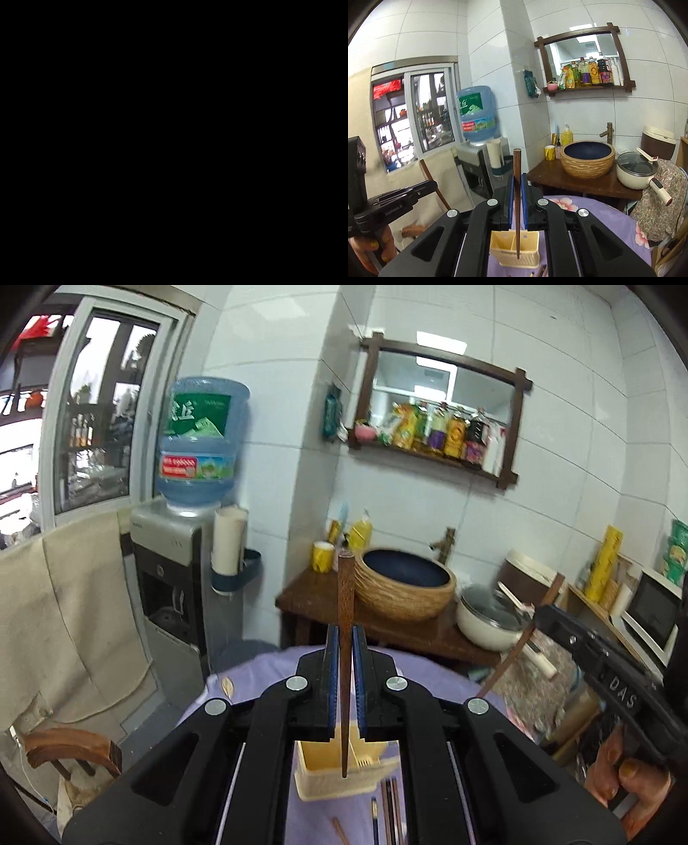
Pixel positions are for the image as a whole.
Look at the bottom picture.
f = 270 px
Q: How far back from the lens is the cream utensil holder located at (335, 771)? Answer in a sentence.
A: It's 24.0 centimetres away.
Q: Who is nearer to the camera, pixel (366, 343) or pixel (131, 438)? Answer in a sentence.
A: It's pixel (131, 438).
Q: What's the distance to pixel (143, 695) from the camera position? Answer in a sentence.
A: Its depth is about 81.8 centimetres.
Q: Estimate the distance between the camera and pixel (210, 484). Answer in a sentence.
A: Pixel (210, 484) sits about 66.7 centimetres away.
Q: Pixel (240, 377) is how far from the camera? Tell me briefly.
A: About 69.4 centimetres from the camera.
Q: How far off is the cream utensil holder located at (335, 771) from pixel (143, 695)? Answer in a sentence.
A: It's about 111.6 centimetres.
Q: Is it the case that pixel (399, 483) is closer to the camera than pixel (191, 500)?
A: No
